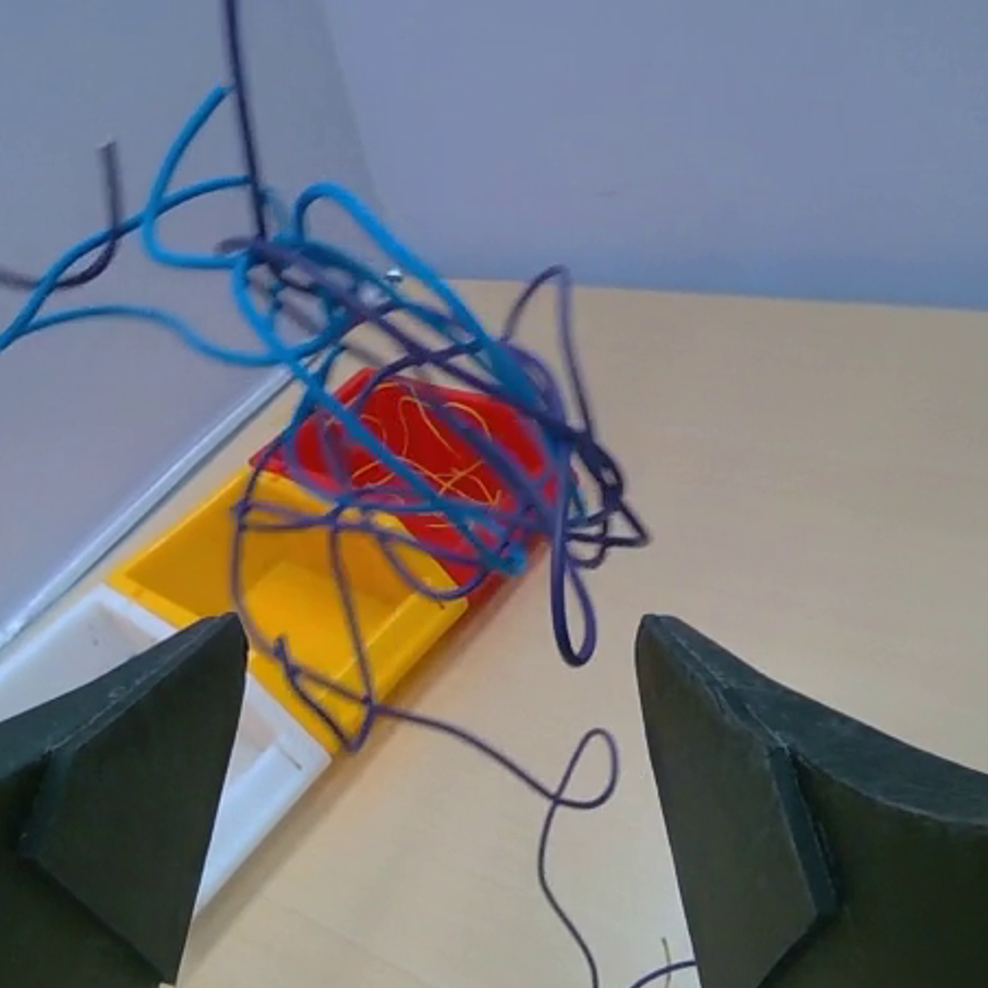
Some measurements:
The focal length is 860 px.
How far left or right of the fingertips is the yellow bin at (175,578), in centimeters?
left by 17.9 cm
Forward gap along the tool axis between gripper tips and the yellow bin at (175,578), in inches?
about 9.3 in
